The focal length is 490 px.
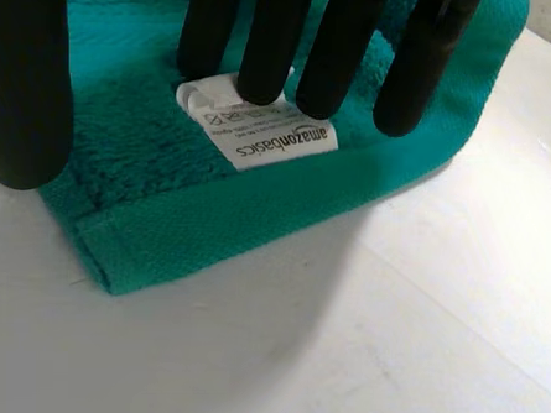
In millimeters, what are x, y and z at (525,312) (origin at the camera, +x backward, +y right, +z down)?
(-162, 77, 32)

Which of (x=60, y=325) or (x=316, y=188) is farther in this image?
(x=316, y=188)

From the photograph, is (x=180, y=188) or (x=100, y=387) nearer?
(x=100, y=387)

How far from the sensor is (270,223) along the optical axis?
130 mm

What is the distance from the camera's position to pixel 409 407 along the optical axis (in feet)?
0.38

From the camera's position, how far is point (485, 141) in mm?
246

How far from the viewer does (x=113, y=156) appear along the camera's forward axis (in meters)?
0.12

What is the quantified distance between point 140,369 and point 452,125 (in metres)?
0.15

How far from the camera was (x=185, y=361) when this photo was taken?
0.312 ft

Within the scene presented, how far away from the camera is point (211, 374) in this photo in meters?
0.10

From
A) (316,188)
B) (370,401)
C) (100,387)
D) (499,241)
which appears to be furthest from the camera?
(499,241)

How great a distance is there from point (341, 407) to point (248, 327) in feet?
0.08

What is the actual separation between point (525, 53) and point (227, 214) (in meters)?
0.42

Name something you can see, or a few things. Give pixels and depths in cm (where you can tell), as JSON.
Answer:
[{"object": "towel", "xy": [193, 224], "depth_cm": 11.7}, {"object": "white label", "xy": [260, 130]}]

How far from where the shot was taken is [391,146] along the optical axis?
18.0 centimetres

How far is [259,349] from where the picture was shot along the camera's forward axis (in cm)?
10.5

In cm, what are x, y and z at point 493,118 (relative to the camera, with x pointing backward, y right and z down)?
(-27.5, 11.8, -4.9)

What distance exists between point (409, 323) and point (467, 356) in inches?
0.69
